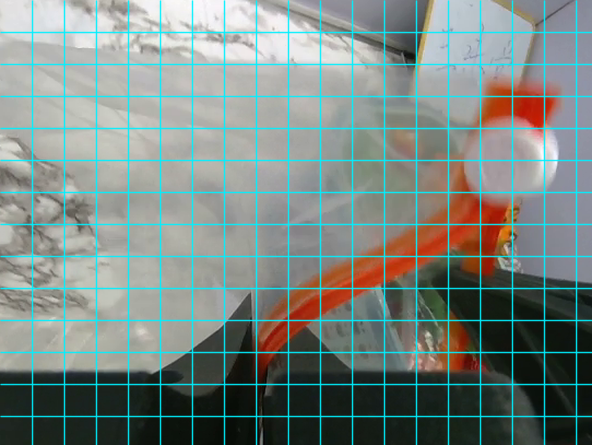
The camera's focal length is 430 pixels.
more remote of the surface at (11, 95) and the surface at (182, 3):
surface at (182, 3)
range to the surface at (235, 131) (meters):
0.505
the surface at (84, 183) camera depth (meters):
0.403
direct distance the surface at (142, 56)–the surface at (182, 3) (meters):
0.109
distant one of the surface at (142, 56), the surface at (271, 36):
surface at (271, 36)
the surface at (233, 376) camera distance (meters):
0.074
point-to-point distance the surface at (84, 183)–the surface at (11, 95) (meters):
0.101
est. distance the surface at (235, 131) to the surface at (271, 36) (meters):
0.193
